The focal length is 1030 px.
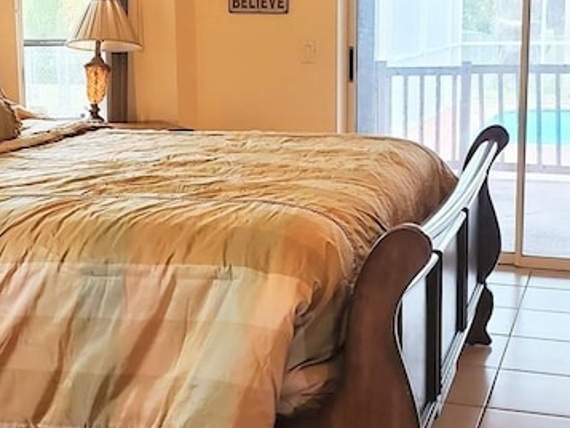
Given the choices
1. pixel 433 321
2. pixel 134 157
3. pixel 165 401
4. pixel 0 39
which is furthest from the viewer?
pixel 0 39

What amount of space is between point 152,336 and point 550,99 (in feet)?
11.7

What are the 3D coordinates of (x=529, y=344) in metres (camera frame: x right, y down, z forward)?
(0.98, 0.52, 4.18)

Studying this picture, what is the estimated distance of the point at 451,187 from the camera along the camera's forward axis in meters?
3.76

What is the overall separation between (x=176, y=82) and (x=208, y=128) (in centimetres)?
37

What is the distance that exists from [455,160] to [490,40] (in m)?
0.65

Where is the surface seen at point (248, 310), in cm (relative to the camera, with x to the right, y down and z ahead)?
(-8, 20, 219)

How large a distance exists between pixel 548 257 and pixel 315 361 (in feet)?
11.2

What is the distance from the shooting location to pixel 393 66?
5527 millimetres

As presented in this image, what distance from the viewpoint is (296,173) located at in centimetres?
307

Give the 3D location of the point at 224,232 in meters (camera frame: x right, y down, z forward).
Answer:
(-0.13, 0.04, 2.29)

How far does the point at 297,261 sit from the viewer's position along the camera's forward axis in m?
2.22

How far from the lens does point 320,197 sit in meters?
2.65

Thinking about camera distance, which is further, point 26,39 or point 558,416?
point 26,39

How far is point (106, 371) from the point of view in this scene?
89.8 inches

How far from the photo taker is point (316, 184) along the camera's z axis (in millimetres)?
2838

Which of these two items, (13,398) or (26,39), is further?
(26,39)

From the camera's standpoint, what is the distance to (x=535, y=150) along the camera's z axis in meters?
5.40

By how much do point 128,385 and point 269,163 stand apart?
116 centimetres

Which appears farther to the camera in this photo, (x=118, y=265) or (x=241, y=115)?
(x=241, y=115)

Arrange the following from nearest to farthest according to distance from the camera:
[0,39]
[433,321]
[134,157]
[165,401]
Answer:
[165,401] < [433,321] < [134,157] < [0,39]

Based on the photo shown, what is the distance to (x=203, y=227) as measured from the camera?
7.63 ft

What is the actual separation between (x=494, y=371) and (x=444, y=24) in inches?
86.3
